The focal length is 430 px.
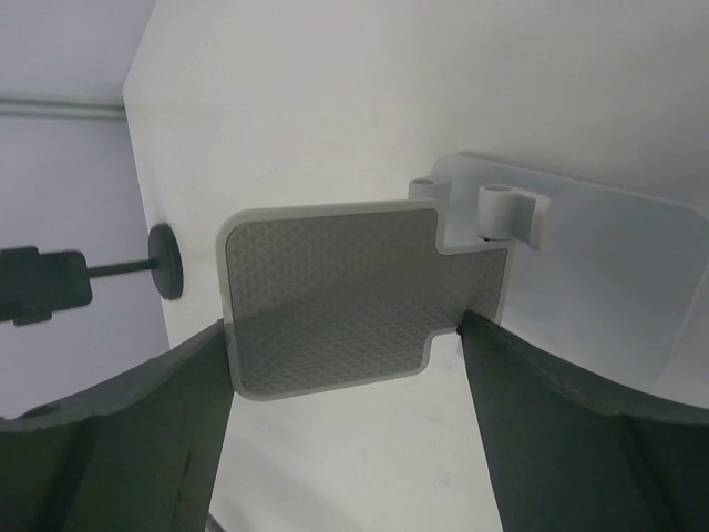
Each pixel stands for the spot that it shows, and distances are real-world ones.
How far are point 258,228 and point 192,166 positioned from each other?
0.43 metres

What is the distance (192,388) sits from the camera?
0.10 m

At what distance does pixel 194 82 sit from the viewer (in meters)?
0.45

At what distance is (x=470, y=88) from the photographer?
0.19 metres

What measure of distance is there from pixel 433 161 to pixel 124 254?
69.7cm

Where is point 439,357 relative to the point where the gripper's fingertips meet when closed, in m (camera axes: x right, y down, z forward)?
(0.046, 0.028, 0.082)

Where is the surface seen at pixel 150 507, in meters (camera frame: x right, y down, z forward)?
(-0.040, 0.045, 0.083)

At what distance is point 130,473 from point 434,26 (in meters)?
0.21

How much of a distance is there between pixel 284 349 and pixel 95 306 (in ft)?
2.36

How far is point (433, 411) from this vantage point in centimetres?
24.2

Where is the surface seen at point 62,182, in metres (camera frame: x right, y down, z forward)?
(-0.482, -0.147, 0.704)

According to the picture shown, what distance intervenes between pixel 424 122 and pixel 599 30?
84mm

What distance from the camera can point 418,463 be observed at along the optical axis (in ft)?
0.85

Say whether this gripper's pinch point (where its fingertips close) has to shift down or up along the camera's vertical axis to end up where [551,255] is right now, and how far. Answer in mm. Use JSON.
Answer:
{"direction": "up", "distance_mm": 24}

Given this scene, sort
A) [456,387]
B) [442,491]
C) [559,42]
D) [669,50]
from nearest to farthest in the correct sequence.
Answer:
[669,50] → [559,42] → [456,387] → [442,491]

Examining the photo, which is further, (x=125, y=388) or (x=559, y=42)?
(x=559, y=42)

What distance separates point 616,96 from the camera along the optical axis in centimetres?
14.6

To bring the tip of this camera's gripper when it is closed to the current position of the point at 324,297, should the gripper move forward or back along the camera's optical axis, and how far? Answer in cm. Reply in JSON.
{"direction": "back", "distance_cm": 2.2}

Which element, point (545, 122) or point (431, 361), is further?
point (431, 361)

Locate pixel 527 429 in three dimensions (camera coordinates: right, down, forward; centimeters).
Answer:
(3.7, 3.4, 9.3)

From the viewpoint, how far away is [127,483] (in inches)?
2.95

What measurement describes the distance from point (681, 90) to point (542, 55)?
0.05m

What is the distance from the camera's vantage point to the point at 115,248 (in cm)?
74.4

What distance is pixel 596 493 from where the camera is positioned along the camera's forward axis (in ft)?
0.22

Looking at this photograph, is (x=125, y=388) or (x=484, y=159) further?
(x=484, y=159)

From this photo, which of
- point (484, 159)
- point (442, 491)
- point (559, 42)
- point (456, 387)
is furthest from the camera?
point (442, 491)

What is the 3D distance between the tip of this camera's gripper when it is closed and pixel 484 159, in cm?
9.8
